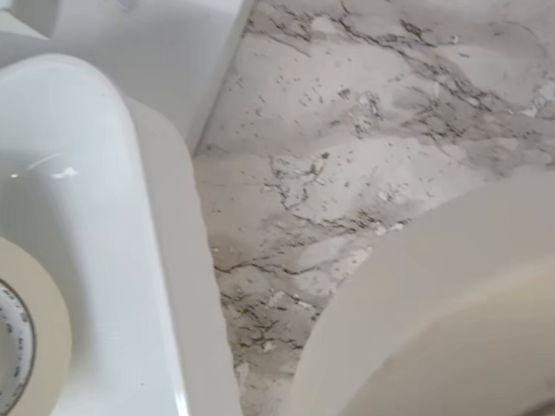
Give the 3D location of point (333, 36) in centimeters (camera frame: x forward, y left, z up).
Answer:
(27.8, -3.4, 9.3)

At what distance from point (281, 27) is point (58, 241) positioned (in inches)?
6.88

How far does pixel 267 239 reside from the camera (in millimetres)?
280

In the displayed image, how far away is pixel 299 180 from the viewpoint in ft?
0.910

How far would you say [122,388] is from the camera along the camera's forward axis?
11.23 inches

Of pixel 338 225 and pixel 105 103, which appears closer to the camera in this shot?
pixel 105 103

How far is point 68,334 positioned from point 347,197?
0.538 feet

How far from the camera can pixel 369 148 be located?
0.888ft

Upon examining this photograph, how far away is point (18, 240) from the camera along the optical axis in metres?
0.303

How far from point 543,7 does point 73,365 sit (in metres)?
0.327

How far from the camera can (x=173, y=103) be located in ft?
0.900

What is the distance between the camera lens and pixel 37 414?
25.2cm

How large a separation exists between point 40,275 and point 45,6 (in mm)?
168

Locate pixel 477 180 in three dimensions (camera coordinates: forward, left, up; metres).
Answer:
(0.258, -0.112, 0.014)

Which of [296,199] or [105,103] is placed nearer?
[105,103]

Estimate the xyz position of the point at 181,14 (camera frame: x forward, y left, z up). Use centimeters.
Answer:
(27.6, 5.2, 10.1)

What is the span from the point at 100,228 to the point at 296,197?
0.116 metres

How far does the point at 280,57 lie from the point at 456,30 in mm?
102

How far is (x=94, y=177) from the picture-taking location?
29.0 cm

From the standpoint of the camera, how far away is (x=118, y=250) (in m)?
0.292
